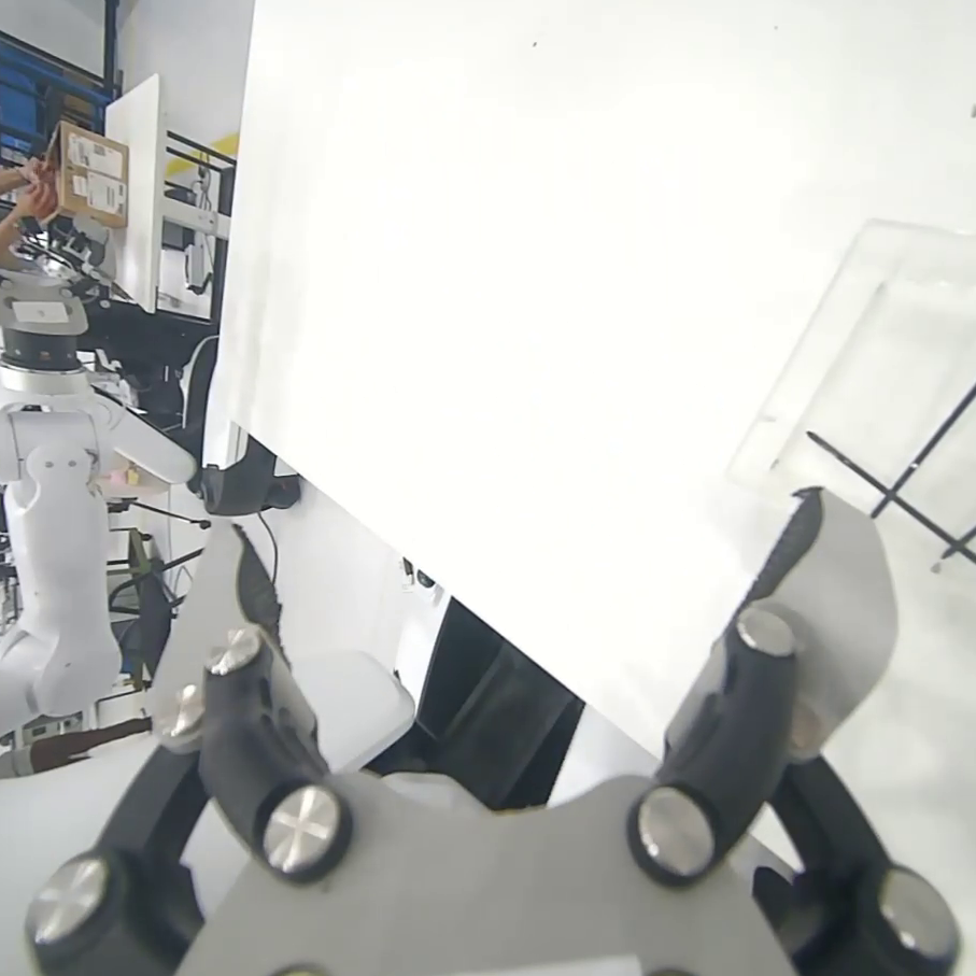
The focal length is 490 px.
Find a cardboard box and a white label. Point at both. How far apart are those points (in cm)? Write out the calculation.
Cardboard box: pixel (89, 163), depth ≈ 136.8 cm
White label: pixel (31, 312), depth ≈ 47.2 cm
Gap across the image ≈ 107.1 cm
Depth gap = 136.8 − 47.2 = 89.6 cm
Distance = √(gap across the image² + depth gap²) = √(107.1² + 89.6²) = 139.6 cm
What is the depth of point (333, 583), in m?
2.025
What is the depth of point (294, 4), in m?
0.522
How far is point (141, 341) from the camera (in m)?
2.074
